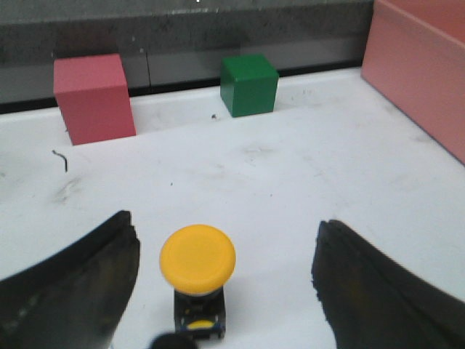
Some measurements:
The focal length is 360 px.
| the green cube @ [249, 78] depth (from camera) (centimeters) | 35.6 |
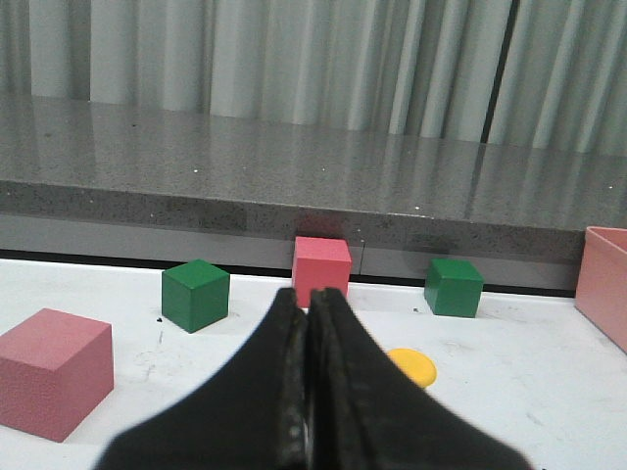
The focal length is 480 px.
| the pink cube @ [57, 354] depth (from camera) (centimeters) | 31.9 |
